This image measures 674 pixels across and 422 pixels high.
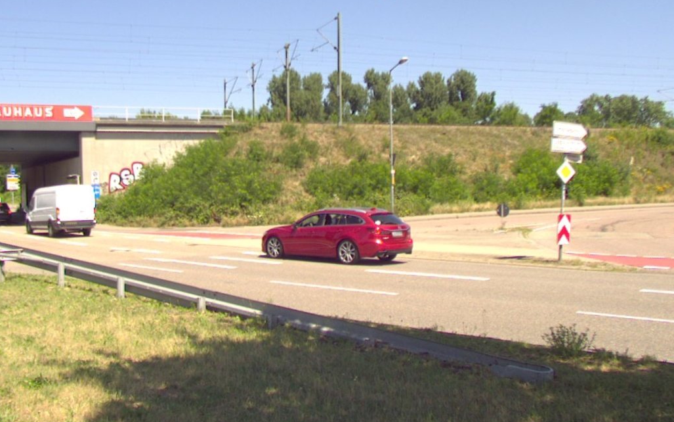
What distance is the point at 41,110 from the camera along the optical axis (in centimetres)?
4148

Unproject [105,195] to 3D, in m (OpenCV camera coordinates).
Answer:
(-15.88, -1.04, 43.41)

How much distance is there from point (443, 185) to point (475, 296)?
32.3 meters

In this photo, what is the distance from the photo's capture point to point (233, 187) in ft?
127

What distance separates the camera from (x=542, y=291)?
1222 centimetres

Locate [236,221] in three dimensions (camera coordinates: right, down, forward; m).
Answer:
(-5.72, 0.54, 36.61)

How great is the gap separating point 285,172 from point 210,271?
2657cm

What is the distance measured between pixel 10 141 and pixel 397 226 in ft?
117

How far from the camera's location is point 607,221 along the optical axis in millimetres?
36269

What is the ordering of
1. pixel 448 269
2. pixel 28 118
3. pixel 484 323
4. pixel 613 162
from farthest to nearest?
1. pixel 613 162
2. pixel 28 118
3. pixel 448 269
4. pixel 484 323

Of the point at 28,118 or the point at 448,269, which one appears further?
the point at 28,118

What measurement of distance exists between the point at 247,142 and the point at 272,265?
93.6ft

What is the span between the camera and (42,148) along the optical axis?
4349 cm

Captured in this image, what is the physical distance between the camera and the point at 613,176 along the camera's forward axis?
51.1 metres

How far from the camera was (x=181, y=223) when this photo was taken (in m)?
37.2

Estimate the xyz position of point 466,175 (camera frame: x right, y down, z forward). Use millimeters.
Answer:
(9294, -2571, 49465)

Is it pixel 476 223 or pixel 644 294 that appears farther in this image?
pixel 476 223

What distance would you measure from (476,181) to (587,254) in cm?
2772

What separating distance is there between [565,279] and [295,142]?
1330 inches

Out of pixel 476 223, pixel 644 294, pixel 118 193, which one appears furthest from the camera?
pixel 118 193

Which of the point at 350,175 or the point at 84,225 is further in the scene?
the point at 350,175

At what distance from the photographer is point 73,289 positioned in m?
10.7

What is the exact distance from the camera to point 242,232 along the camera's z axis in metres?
33.8
